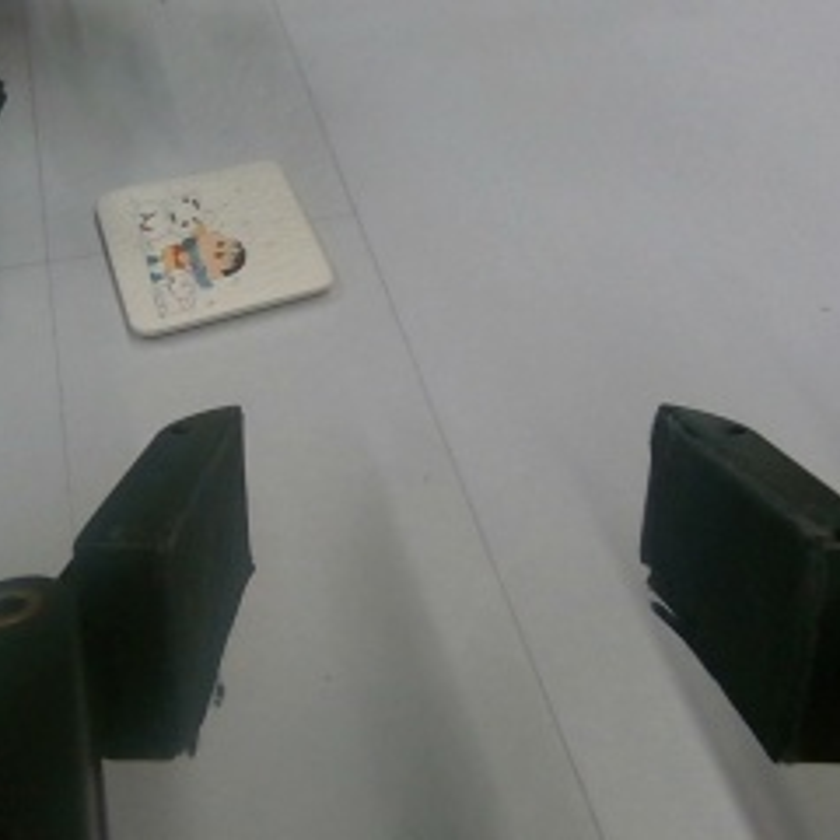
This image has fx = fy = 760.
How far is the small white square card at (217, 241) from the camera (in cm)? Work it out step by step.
Real span ≈ 5.6 cm
Edge pixels: (115, 269), (304, 218)
Span in pixels = √((304 − 115)² + (269 − 218)²) = 196 px
Depth = focal length × real span ÷ span in pixels = 760 × 5.6 ÷ 196 = 21.7 cm
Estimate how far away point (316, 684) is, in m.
0.16
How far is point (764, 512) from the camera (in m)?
0.08
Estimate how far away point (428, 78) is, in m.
0.28
